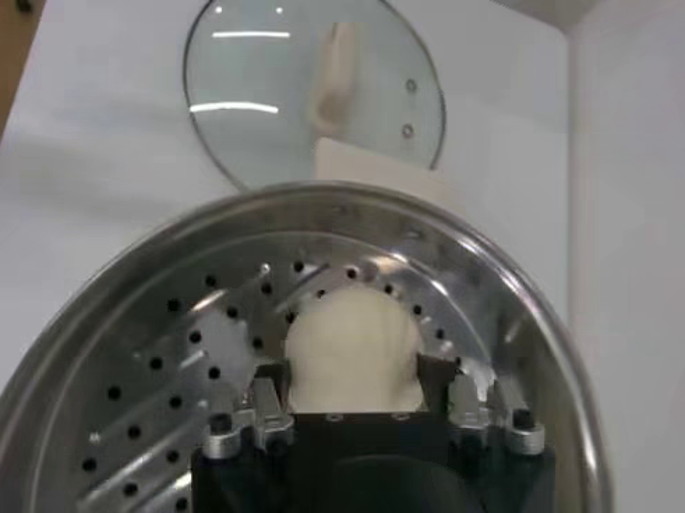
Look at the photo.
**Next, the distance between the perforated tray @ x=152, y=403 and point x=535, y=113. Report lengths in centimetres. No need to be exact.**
55

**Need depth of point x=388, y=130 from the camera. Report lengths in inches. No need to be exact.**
20

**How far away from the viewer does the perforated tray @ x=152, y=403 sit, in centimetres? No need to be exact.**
24

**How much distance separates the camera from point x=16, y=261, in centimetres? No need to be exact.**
37

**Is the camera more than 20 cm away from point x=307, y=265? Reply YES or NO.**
YES

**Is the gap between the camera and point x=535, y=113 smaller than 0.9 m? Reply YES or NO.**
YES

